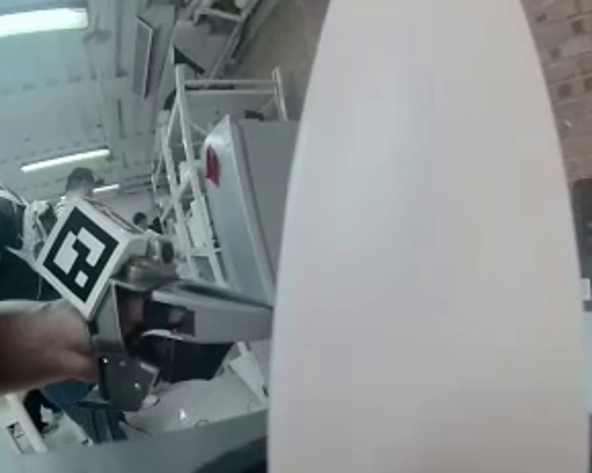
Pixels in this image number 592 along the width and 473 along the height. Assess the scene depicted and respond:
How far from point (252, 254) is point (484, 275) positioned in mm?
1210

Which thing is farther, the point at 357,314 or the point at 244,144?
the point at 244,144

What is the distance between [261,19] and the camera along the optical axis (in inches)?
83.72

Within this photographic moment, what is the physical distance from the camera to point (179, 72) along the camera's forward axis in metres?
1.64

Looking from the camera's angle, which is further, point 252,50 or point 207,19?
point 252,50

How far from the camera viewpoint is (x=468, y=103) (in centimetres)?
6.5

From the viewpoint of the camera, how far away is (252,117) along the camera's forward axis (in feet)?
4.55

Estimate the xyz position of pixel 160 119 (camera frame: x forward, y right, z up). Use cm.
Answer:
(244.8, -108.5, 88.4)

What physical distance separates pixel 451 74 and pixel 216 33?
2692mm

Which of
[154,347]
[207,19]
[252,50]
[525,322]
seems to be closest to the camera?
[525,322]

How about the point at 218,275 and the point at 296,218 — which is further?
the point at 218,275

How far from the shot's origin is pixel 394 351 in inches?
2.29

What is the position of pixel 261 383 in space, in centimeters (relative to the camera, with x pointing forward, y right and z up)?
(176.7, -23.7, -84.1)

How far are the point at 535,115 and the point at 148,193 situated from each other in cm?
481.5

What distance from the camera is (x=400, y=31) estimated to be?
0.08 m

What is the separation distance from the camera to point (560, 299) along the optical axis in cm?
4.7

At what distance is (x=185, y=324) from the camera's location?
0.24 metres

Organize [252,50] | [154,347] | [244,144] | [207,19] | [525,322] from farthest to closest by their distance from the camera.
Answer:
1. [252,50]
2. [207,19]
3. [244,144]
4. [154,347]
5. [525,322]

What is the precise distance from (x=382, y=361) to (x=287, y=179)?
1304 millimetres

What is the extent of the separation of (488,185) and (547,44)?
1025 mm

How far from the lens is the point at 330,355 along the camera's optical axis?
0.06 metres

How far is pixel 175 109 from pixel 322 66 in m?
2.01

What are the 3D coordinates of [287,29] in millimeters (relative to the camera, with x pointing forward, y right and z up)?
(1843, -130, 1301)
